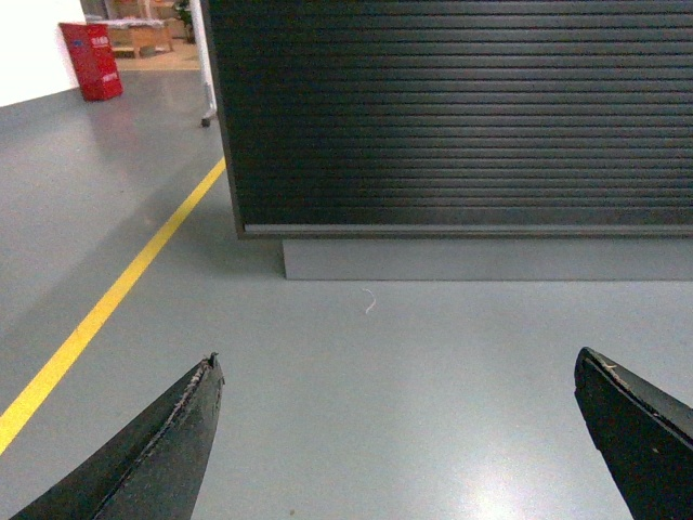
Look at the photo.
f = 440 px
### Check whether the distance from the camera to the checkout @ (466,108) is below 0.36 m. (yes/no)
No

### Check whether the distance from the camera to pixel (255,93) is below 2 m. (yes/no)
Yes

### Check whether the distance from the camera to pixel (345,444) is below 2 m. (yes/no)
Yes

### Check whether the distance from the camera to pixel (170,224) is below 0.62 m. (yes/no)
No

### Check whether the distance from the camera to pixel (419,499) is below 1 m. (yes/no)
Yes

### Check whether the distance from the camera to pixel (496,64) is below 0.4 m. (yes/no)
No

